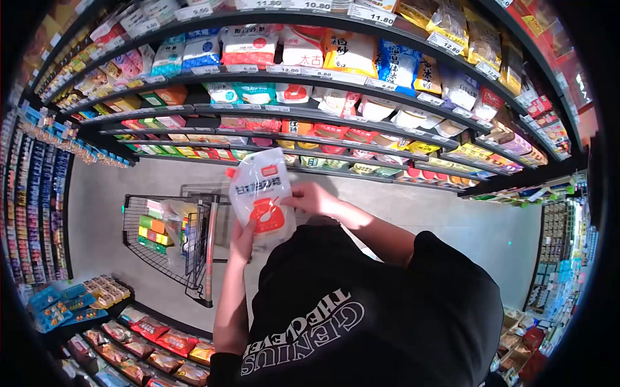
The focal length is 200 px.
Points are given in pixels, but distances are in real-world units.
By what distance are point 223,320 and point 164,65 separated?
0.769 m

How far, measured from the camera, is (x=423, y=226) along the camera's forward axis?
1332mm

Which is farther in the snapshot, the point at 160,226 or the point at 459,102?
the point at 160,226

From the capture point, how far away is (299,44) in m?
0.433

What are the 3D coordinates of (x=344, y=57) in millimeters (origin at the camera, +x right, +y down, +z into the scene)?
(114, -320, 429)

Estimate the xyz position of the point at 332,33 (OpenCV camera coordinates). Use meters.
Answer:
(0.089, -0.400, 0.418)

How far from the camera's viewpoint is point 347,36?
0.416m

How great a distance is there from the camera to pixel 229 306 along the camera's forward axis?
37.9 cm

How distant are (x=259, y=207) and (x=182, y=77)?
18.84 inches

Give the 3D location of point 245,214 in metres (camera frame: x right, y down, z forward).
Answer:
(-0.128, 0.075, 0.448)

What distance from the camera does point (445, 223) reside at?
4.213 ft

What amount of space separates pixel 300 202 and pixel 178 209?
29.01 inches

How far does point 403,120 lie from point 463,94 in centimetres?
28.3

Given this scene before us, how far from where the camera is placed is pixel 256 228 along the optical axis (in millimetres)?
445

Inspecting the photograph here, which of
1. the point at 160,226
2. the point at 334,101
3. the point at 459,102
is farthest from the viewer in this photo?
the point at 160,226

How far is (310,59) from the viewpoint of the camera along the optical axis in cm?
45.1

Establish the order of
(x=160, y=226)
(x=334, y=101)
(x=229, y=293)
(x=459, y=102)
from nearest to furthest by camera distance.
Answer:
1. (x=229, y=293)
2. (x=459, y=102)
3. (x=334, y=101)
4. (x=160, y=226)

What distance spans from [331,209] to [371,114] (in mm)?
457

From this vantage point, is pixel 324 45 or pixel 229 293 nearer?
pixel 229 293

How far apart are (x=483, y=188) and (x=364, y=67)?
1708 mm

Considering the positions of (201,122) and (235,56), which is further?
(201,122)

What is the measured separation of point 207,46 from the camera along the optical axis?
0.446 m

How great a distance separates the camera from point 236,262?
413mm
